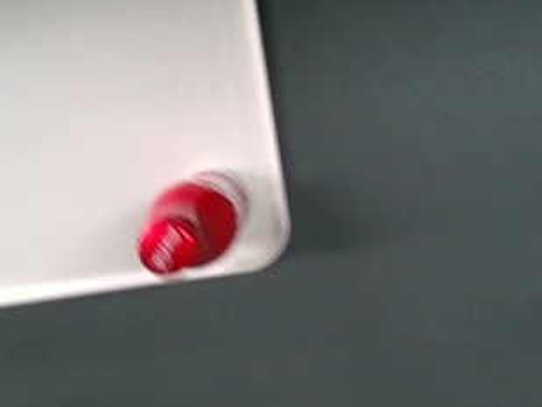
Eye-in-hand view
1. Give me the depth of the spot at pixel (255, 232).
A. 15.8 cm B. 47.0 cm C. 27.2 cm D. 81.2 cm
B. 47.0 cm
2. I need the actual distance from the spot at pixel (537, 114) to the spot at pixel (113, 357), not the on-screen one.
A. 48.4 cm B. 33.9 cm
B. 33.9 cm
3. Is the camera more than 80 cm away from the spot at pixel (65, 314)?
A. Yes B. No
B. No
4. Report the point-to-point distance between the spot at pixel (65, 314) and the spot at pixel (37, 121).
A. 27.7 cm B. 13.8 cm
B. 13.8 cm
5. What is the depth value of the spot at pixel (104, 393)?
A. 190.7 cm B. 48.4 cm C. 96.1 cm D. 378.4 cm
B. 48.4 cm
6. What is the distance between the camera and the spot at pixel (113, 357)?
A. 74.3 cm B. 48.2 cm
B. 48.2 cm
7. Tell me the distance from the camera to the spot at pixel (263, 34).
A. 82.1 cm B. 45.9 cm C. 263.2 cm D. 147.0 cm
B. 45.9 cm
8. how far is the spot at pixel (104, 393) from the spot at pixel (255, 232) in real life
A. 2.4 cm B. 16.1 cm C. 8.6 cm D. 4.6 cm
B. 16.1 cm
